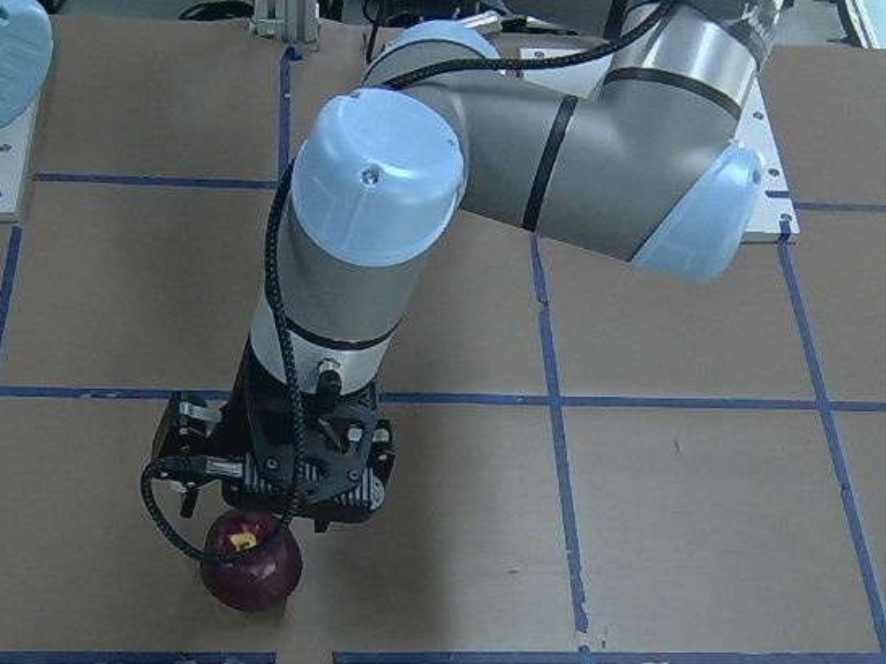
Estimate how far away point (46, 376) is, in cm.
97.5
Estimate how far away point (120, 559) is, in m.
0.89
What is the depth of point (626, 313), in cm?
103.8
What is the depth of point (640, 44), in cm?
58.5
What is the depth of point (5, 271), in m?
1.03
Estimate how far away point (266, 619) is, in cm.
86.5
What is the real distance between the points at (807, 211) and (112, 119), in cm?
69.1
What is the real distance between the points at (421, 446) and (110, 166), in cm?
43.0
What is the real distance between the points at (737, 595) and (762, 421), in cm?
17.3
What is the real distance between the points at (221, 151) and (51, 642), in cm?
52.3
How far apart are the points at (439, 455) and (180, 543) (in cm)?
22.9
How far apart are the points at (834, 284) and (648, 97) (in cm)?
56.9
